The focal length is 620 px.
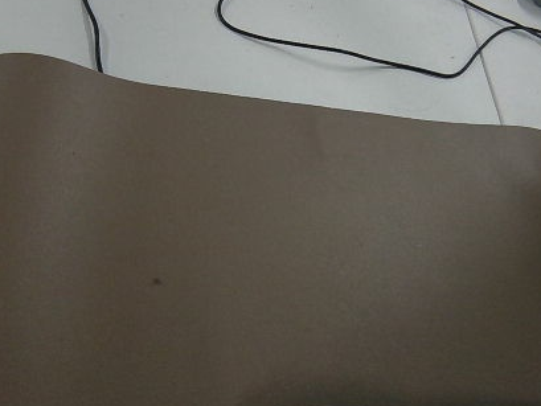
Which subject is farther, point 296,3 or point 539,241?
point 296,3

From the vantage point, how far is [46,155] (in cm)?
29.9

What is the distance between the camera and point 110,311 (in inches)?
10.49

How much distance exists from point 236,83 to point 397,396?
0.980 feet

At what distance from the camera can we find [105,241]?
282 mm

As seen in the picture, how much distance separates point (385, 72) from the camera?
0.541m

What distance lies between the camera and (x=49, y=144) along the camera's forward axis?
0.303 m

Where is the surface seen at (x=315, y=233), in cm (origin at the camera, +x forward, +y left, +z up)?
(30.9, -2.3, -1.5)

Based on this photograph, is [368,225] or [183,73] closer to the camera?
[368,225]

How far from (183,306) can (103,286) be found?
0.035m

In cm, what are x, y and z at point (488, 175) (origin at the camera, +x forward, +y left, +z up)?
(35.3, -12.6, 1.6)

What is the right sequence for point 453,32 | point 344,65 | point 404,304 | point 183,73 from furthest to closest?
point 453,32, point 344,65, point 183,73, point 404,304

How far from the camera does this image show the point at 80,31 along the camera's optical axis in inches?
19.41

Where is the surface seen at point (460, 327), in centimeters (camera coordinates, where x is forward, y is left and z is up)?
(29.8, -9.1, -6.0)

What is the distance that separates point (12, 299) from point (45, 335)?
0.021 metres

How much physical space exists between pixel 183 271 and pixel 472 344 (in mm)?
141

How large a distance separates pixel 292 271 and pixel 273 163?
6.3 cm

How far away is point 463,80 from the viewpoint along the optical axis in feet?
1.823

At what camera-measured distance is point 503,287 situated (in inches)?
12.38

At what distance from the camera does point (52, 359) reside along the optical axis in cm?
25.1

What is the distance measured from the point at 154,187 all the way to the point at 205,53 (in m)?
0.236

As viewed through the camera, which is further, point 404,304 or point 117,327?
point 404,304

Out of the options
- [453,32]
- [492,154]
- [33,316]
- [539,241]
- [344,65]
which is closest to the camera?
[33,316]
